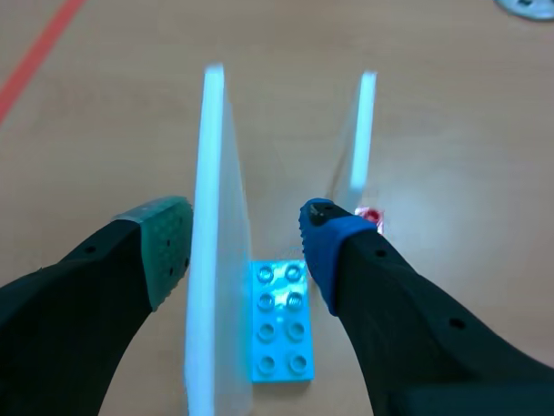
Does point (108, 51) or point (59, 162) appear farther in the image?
point (108, 51)

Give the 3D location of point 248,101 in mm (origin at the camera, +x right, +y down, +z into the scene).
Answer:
(-25, -94, 312)

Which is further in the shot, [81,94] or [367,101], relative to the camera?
[81,94]

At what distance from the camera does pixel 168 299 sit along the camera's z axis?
0.763 feet

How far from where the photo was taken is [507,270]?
24.0cm

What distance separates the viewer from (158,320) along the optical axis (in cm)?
22.6

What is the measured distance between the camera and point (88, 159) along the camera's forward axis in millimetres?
283

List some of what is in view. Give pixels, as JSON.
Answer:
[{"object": "light-blue brick", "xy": [282, 319]}]

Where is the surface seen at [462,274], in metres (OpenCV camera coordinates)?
(0.126, 0.045, 0.239)

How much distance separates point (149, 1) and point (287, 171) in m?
0.265

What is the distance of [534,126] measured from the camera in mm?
299

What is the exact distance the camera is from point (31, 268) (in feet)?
0.795

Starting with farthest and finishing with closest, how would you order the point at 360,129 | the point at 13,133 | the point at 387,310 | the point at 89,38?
the point at 89,38, the point at 13,133, the point at 360,129, the point at 387,310

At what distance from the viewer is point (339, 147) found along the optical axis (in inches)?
11.35

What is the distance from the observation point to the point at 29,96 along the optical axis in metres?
0.316

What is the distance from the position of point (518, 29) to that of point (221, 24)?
0.306m

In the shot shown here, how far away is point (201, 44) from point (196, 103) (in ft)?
0.258

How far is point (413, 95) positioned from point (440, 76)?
0.038m
